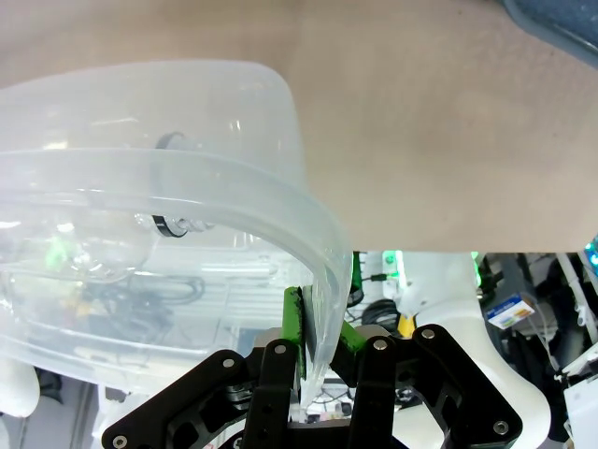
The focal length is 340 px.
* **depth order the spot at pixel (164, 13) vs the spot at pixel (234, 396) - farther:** The spot at pixel (164, 13).
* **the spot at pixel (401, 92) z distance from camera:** 250 mm.
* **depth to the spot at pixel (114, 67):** 229 mm.
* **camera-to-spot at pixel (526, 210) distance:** 337 mm.
